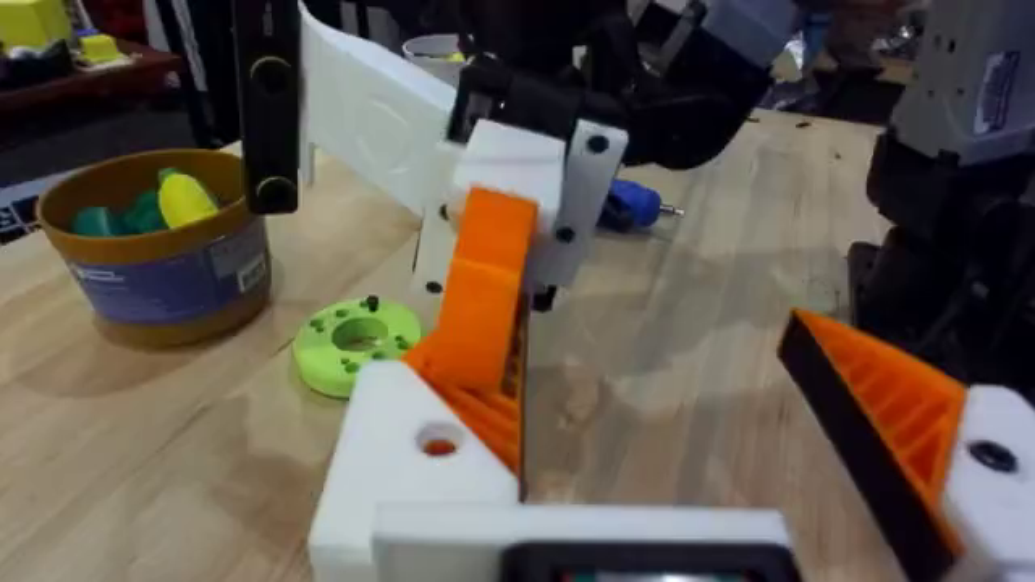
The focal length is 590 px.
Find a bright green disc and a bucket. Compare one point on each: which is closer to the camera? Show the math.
Bright green disc: at (364, 330), depth ≈ 42.7 cm
Bucket: at (173, 283), depth ≈ 38.4 cm
Depths: 38.4 < 42.7
Closer to the camera: bucket
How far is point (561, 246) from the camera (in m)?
0.237
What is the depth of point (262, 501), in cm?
32.4
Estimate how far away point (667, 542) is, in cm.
10.4
